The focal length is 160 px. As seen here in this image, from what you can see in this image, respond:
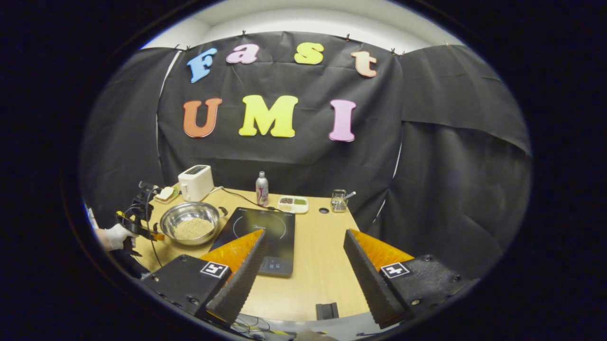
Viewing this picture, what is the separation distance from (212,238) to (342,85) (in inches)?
44.29

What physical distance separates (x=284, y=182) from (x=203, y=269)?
904 mm

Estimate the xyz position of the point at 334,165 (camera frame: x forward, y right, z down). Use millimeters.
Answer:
(933, 189, -63)

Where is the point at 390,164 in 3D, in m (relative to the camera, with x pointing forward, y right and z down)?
(0.912, 0.583, -0.076)

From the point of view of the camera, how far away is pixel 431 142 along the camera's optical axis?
1.973 ft

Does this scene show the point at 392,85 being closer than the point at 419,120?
No

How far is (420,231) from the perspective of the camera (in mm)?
616

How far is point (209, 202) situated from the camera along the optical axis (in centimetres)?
68.0

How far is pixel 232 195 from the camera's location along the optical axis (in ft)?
2.58

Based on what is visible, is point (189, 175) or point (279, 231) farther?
point (189, 175)

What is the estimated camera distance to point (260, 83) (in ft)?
2.48

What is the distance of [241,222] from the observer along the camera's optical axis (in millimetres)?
530

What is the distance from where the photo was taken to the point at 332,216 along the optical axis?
700 millimetres

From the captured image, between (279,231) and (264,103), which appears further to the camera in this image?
(264,103)

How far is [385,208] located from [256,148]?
1.01 metres

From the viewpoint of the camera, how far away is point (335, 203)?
73.8 centimetres

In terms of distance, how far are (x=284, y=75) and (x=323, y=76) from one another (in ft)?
0.80

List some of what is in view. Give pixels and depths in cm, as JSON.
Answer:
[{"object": "cooktop", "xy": [256, 224], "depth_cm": 53.1}, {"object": "pot", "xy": [189, 210], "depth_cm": 50.0}]
